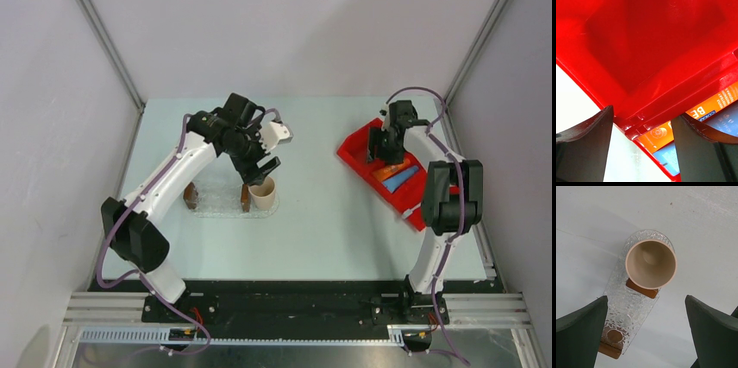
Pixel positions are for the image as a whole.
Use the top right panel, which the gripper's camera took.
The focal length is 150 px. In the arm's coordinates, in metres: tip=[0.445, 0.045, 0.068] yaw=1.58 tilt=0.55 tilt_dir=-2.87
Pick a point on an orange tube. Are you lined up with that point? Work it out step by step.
Orange tube: at (709, 110)
Spot straight below the gripper: (641, 108)
Error right in the image ≈ 0.071 m
Error up in the image ≈ -0.007 m
Image right, in the arm's axes = (cos(yaw), sin(yaw)) = (cos(1.58), sin(1.58)) = (-0.009, 1.000)
Image up, in the arm's axes = (-sin(yaw), cos(yaw)) = (-1.000, -0.009)
Move = error right · image right + error up · image up = 0.071 · (-0.009, 1.000) + (-0.007) · (-1.000, -0.009) = (0.006, 0.071) m
Target = tip + move = (0.445, 0.045) + (0.006, 0.071) = (0.451, 0.116) m
Distance to move = √(0.006² + 0.071²) = 0.071 m
Lined up (within 0.02 m)? 0.071 ≥ 0.02, so no
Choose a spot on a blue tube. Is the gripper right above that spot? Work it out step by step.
Blue tube: at (736, 117)
Spot straight below the gripper: (641, 108)
Error right in the image ≈ 0.103 m
Error up in the image ≈ -0.017 m
Image right, in the arm's axes = (cos(yaw), sin(yaw)) = (cos(1.58), sin(1.58)) = (-0.009, 1.000)
Image up, in the arm's axes = (-sin(yaw), cos(yaw)) = (-1.000, -0.009)
Move = error right · image right + error up · image up = 0.103 · (-0.009, 1.000) + (-0.017) · (-1.000, -0.009) = (0.016, 0.103) m
Target = tip + move = (0.445, 0.045) + (0.016, 0.103) = (0.461, 0.148) m
Distance to move = √(0.016² + 0.103²) = 0.104 m
Lined up (within 0.02 m)? 0.104 ≥ 0.02, so no
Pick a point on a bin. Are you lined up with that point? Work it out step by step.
Bin: at (645, 45)
Spot straight below the gripper: (641, 108)
Error right in the image ≈ -0.002 m
Error up in the image ≈ 0.058 m
Image right, in the arm's axes = (cos(yaw), sin(yaw)) = (cos(1.58), sin(1.58)) = (-0.009, 1.000)
Image up, in the arm's axes = (-sin(yaw), cos(yaw)) = (-1.000, -0.009)
Move = error right · image right + error up · image up = -0.002 · (-0.009, 1.000) + 0.058 · (-1.000, -0.009) = (-0.058, -0.003) m
Target = tip + move = (0.445, 0.045) + (-0.058, -0.003) = (0.387, 0.042) m
Distance to move = √((-0.058)² + (-0.003)²) = 0.058 m
Lined up (within 0.02 m)? 0.058 ≥ 0.02, so no
